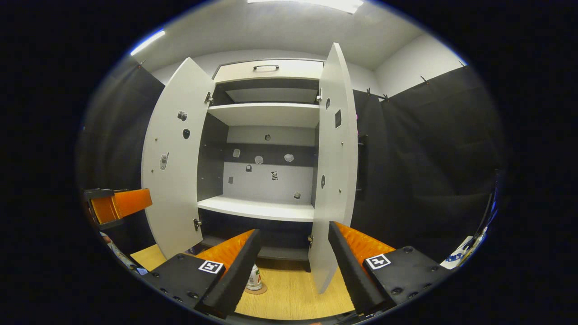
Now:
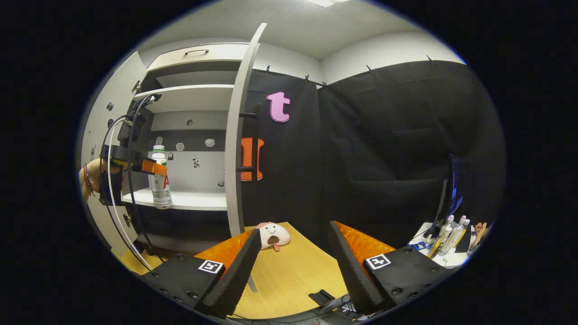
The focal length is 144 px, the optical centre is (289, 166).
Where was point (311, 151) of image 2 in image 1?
[380, 167]
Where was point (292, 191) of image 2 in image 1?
[360, 205]
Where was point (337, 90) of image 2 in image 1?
[399, 103]
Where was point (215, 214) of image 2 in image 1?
[289, 224]
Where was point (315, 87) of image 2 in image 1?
[378, 100]
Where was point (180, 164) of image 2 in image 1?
[258, 175]
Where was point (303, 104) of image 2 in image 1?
[369, 119]
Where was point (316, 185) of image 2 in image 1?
[383, 200]
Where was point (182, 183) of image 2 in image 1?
[259, 194]
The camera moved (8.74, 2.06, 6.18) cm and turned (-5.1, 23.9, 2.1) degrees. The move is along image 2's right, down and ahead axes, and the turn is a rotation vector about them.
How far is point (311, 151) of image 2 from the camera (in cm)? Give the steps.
Same point in image 1: (380, 167)
Lens distortion: too large to triangulate
Estimated depth ≈ 113.4 cm
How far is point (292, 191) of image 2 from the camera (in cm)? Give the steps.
Same point in image 1: (360, 205)
Lens distortion: too large to triangulate
Estimated depth ≈ 106.1 cm
